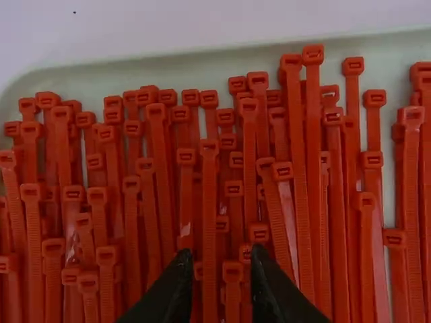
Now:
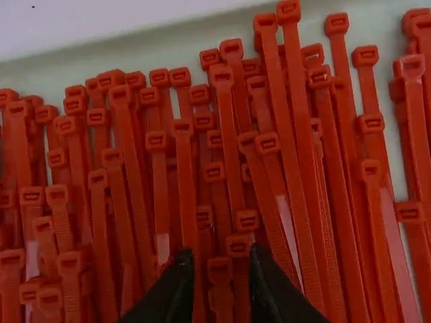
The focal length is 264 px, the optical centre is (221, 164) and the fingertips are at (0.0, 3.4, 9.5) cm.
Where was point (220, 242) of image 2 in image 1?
[234, 249]
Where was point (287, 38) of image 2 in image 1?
[309, 79]
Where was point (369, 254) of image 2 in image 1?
[356, 269]
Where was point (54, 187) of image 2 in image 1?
[94, 189]
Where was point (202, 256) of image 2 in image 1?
[218, 259]
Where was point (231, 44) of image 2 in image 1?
[259, 76]
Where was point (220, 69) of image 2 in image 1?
[248, 100]
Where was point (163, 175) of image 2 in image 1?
[189, 187]
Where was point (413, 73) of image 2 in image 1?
[413, 122]
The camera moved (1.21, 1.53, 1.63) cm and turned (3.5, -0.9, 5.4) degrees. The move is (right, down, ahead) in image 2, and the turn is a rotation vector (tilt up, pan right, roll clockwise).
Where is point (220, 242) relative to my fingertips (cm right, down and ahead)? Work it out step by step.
In image 1: (234, 249)
Lens distortion: small
Corrected for the turn = (234, 249) rotated by (-3.5, 0.9, -5.4) degrees = (247, 265)
Parallax in x = 247 - 220 = 27 px
Pixels from centre = 247 - 221 = 26 px
Depth = (focal length × move right - pixels from centre × move ahead) / parallax = (264 × 1.21 - 26 × 1.63) / 27 = (319.44 - 42.38) / 27 = 277.06 / 27 = 10.3 cm
Right of the camera = (x - centre x) × depth / focal length = (220 - 221) × 10.3 / 264 = 0.0 cm
Down from the camera = (y - centre y) × depth / focal length = (242 - 164) × 10.3 / 264 = 3.0 cm
From the fingertips = (right, down, depth) - fingertips = (0.0, 3.0, 10.3) - (0.0, 3.4, 9.5) = (0.0, -0.4, 0.8) cm
Between the fingers? maybe
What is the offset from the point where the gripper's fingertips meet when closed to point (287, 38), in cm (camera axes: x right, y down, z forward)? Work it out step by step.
In image 1: (309, 79)
Lens distortion: small
Corrected for the turn = (309, 79) rotated by (-3.5, 0.9, -5.4) degrees = (304, 88)
Parallax in y = 88 - 38 = 50 px
Pixels from centre = 88 - 164 = -76 px
Depth = (focal length × move down - pixels from centre × move ahead) / parallax = (264 × 1.53 - (-76) × 1.63) / 50 = (403.92 - (-123.88)) / 50 = 527.8 / 50 = 10.6 cm
Right of the camera = (x - centre x) × depth / focal length = (287 - 221) × 10.6 / 264 = 2.6 cm
Down from the camera = (y - centre y) × depth / focal length = (38 - 164) × 10.6 / 264 = -5.1 cm
From the fingertips = (right, down, depth) - fingertips = (2.6, -5.1, 10.6) - (0.0, 3.4, 9.5) = (2.6, -8.5, 1.1) cm
Between the fingers? no
